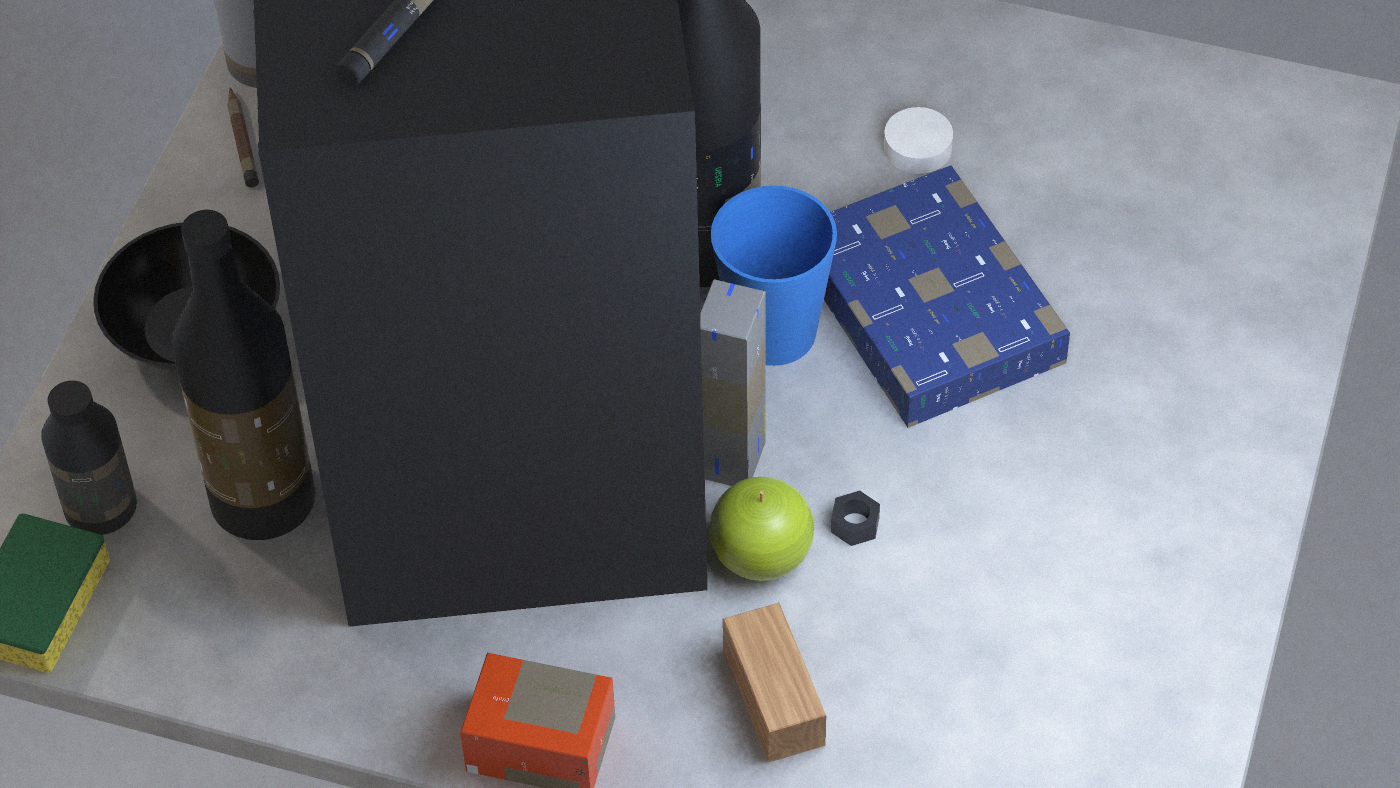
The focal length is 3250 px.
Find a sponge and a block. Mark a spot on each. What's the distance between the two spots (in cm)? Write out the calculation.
Sponge: pixel (45, 588), depth ≈ 224.7 cm
Block: pixel (774, 682), depth ≈ 218.0 cm
Difference across the image ≈ 50.7 cm
Depth difference = 224.7 - 218.0 = 6.7 cm
Straight-line distance = √(difference across the image² + depth difference²) = √(50.7² + 6.7²) = 51.1 cm
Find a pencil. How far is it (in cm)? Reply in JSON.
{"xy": [242, 141], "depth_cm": 252.0}
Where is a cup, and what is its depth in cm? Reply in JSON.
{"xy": [778, 250], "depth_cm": 238.9}
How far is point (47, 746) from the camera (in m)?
3.133
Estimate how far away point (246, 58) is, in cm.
254.1
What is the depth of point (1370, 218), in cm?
246.7
